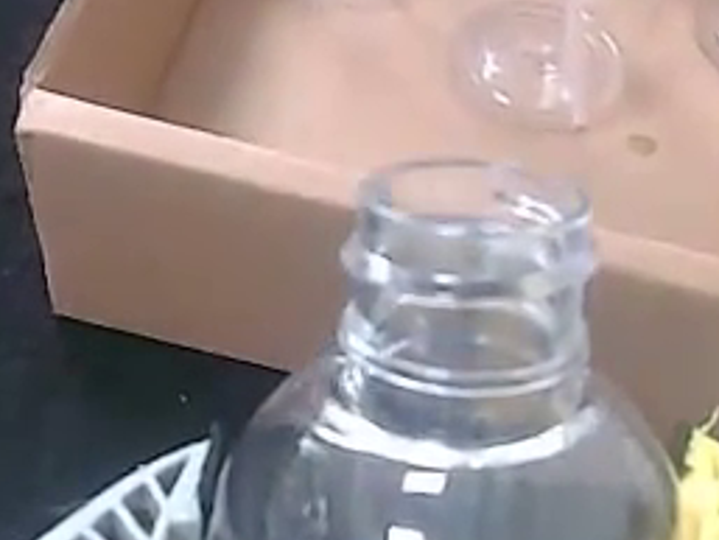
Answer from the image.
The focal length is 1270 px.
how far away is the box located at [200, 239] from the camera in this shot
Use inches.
8.0 inches

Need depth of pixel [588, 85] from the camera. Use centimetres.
28.0 centimetres

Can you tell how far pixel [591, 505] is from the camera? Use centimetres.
10.6 centimetres

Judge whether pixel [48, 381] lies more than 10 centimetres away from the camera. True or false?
True

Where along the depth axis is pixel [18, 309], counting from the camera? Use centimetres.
24.1 centimetres

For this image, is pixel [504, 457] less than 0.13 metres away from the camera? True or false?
True

